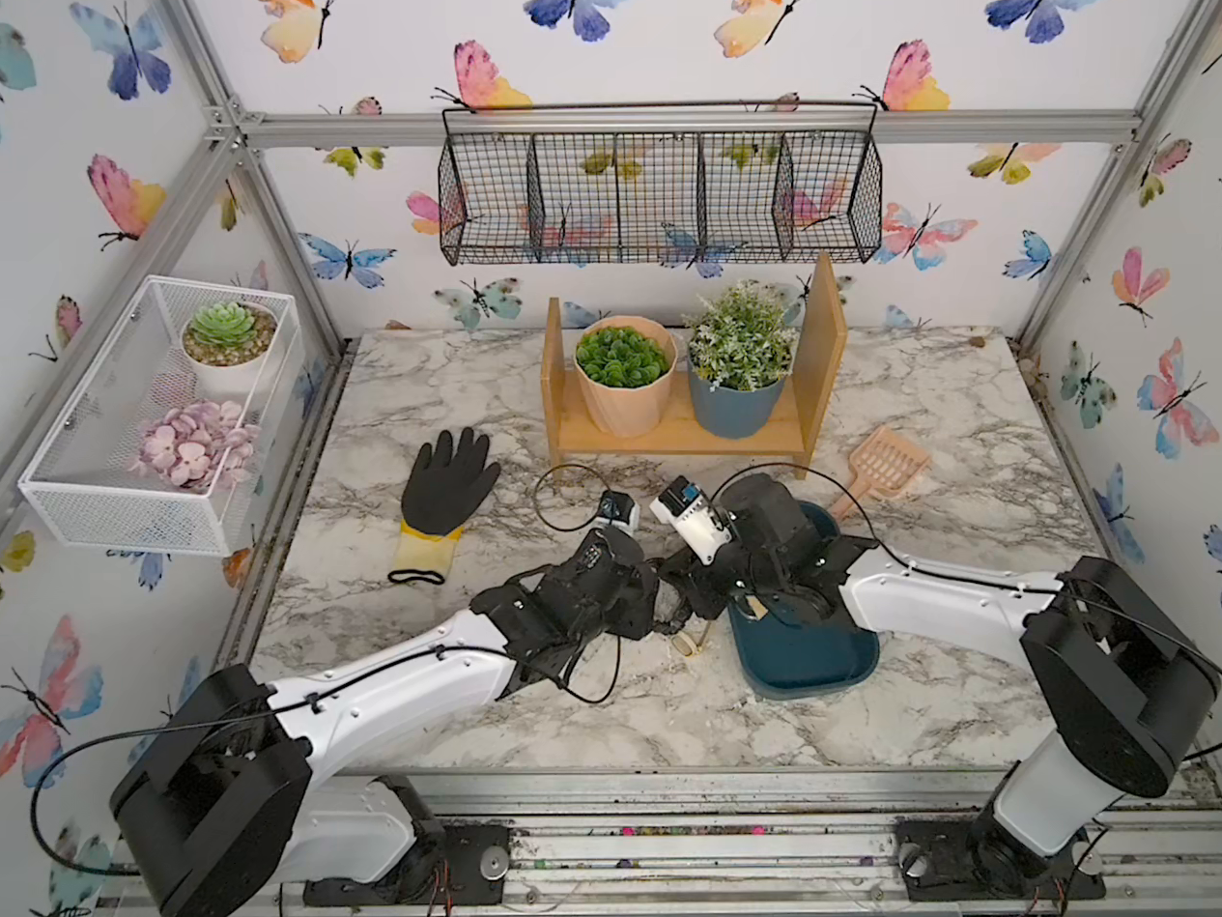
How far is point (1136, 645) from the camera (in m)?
0.504
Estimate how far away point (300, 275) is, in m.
1.123
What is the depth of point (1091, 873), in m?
0.742
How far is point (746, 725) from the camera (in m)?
0.848
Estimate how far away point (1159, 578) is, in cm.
101.3
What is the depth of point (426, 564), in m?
0.957
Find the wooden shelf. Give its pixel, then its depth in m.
(828, 309), 0.856 m
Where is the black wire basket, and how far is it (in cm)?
(808, 184), 99.6 cm
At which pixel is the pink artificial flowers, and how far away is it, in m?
(202, 444), 0.639 m
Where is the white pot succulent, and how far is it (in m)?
(225, 347), 0.727 m
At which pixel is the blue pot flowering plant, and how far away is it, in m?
(740, 344), 0.902 m
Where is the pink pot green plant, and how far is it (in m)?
(625, 366), 0.930 m
